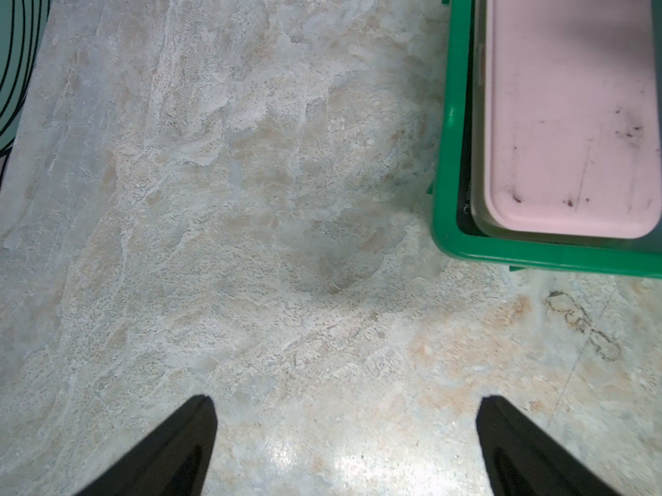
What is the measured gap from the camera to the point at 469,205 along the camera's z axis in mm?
171

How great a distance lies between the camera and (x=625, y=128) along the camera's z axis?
14.7 centimetres

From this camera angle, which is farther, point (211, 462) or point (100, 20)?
point (100, 20)

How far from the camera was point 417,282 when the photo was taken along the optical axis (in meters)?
0.200

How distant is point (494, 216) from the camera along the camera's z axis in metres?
0.149

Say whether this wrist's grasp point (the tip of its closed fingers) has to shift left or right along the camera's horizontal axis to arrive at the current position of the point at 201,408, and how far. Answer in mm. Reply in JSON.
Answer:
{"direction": "left", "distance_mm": 46}

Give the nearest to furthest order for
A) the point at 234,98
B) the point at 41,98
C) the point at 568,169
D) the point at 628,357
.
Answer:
the point at 568,169
the point at 628,357
the point at 234,98
the point at 41,98

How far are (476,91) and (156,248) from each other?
25.6cm

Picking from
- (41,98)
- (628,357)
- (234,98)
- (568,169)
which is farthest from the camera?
(41,98)

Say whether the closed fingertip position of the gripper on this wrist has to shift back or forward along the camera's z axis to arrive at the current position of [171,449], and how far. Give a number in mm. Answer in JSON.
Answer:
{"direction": "back", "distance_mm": 20}

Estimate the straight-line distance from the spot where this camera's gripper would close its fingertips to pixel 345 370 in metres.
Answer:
0.109

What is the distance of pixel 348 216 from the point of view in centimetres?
21.5

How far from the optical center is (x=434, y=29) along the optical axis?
227 millimetres

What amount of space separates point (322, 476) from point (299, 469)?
0.055 ft

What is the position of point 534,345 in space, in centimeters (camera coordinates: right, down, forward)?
(14.0, 6.3, 18.3)

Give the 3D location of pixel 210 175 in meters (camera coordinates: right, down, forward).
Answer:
(-0.099, -0.056, 0.237)

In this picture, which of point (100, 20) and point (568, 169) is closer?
point (568, 169)

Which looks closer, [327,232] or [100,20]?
[327,232]

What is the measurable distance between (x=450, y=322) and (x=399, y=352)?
1.62 inches

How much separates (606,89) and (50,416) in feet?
1.422

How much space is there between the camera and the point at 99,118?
261 millimetres

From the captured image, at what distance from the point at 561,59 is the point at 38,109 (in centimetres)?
42.0

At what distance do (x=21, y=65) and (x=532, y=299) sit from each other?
489 millimetres

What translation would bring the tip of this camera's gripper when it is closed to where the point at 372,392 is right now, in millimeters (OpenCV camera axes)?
(24, 44, 99)

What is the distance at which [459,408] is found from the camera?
7.24 inches

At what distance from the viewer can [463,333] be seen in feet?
0.625

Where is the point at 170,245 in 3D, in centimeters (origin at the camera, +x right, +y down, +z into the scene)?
(-12.9, -0.2, 23.3)
